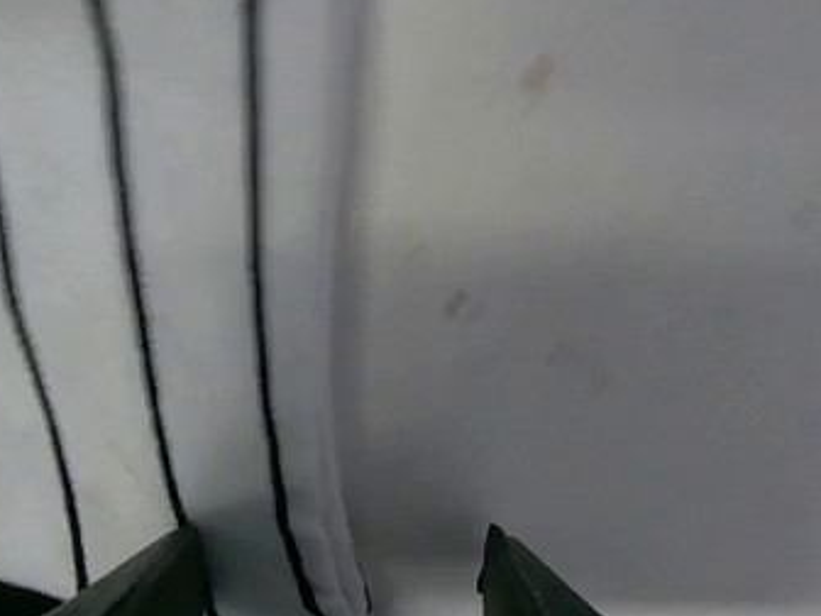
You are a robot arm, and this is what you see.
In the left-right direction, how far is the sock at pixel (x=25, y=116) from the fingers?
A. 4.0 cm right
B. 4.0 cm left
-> B.
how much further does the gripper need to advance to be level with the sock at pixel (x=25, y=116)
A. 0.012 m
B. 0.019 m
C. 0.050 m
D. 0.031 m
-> D.
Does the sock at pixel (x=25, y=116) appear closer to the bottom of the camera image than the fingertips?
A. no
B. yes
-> A.
